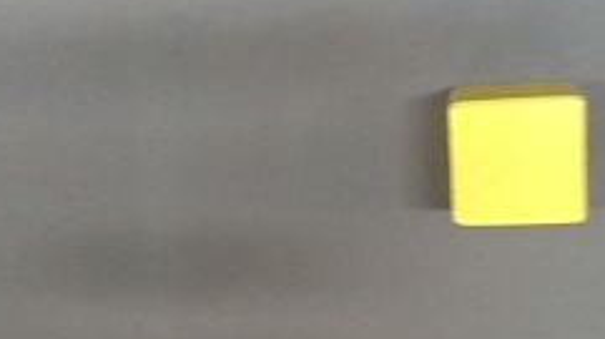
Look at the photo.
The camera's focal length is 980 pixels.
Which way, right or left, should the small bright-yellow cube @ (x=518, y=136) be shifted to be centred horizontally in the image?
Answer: Left
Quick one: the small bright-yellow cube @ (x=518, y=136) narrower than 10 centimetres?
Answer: Yes
